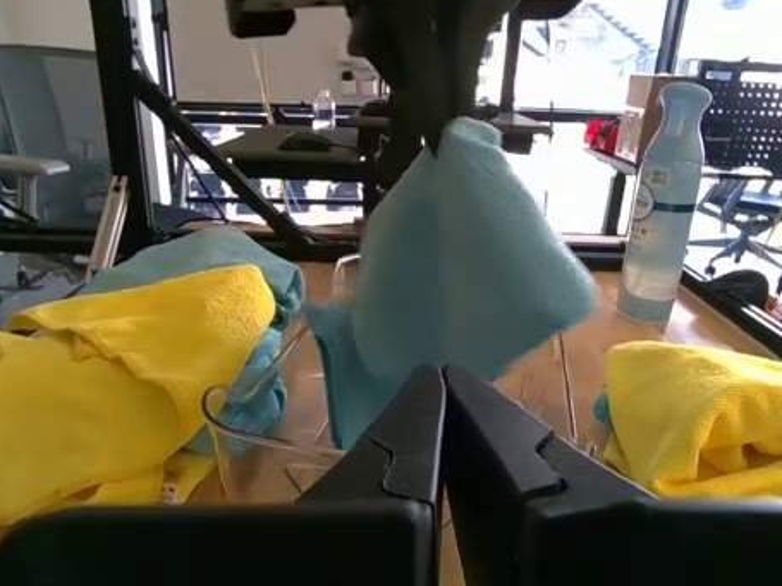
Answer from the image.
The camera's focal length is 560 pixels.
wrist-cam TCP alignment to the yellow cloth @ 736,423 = Right: 17.7 cm, down: 11.6 cm
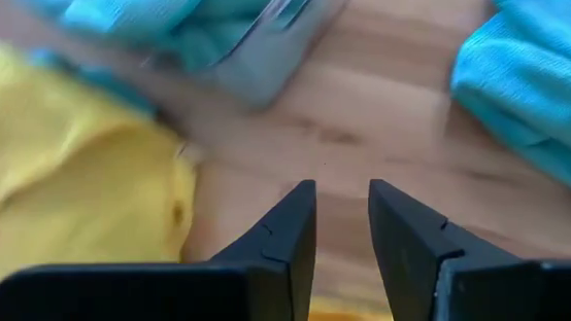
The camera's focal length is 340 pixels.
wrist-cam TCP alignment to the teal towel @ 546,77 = Right: 12.6 cm, up: 2.0 cm
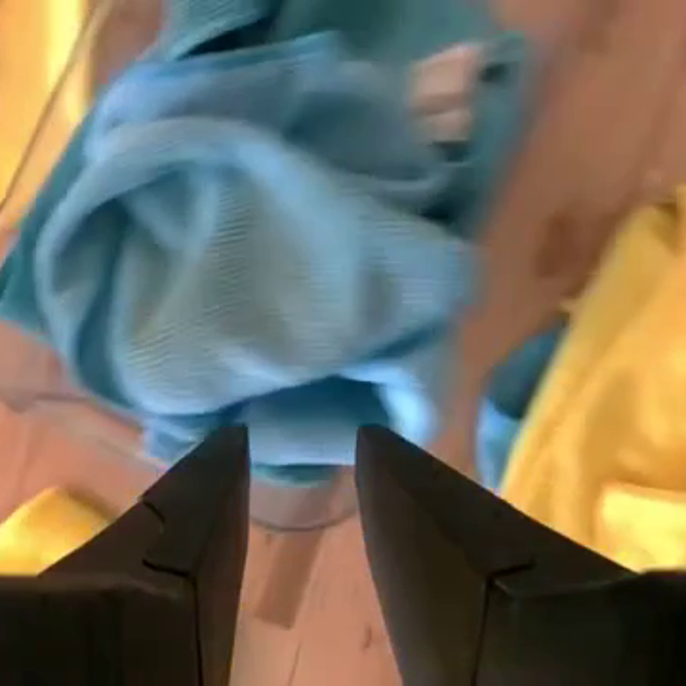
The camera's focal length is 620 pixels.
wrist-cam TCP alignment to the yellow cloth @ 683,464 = Right: 17.3 cm, down: 8.1 cm
